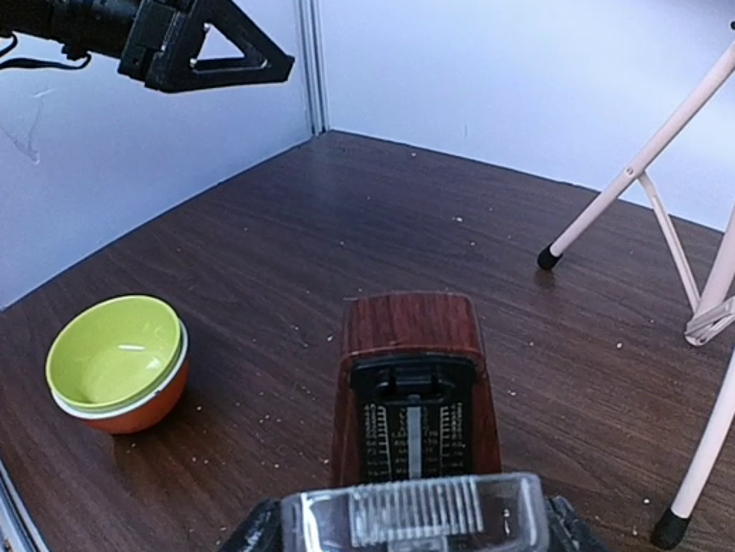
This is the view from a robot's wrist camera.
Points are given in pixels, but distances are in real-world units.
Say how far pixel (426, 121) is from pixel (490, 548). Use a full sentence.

The real-world distance between pixel (426, 121) and pixel (490, 548) is approximately 0.743 m.

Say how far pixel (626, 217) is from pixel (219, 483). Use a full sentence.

The real-world distance between pixel (626, 217) and pixel (219, 483) is approximately 0.537 m.

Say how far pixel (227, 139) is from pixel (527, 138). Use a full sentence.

The real-world distance between pixel (227, 139) and pixel (527, 138) is approximately 0.477 m.

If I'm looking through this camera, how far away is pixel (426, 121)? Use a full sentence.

From where the picture was taken, pixel (426, 121) is about 0.744 m away.

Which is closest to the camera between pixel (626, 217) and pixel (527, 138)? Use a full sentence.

Pixel (626, 217) and pixel (527, 138) differ in depth, and the closer of them is pixel (626, 217).

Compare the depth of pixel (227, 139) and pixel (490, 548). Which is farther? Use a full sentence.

Comparing how far pixel (227, 139) and pixel (490, 548) are from the camera, the farther is pixel (227, 139).

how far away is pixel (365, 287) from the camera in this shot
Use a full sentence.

The estimated depth of pixel (365, 287) from the camera is 0.468 m.

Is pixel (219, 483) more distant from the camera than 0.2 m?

Yes

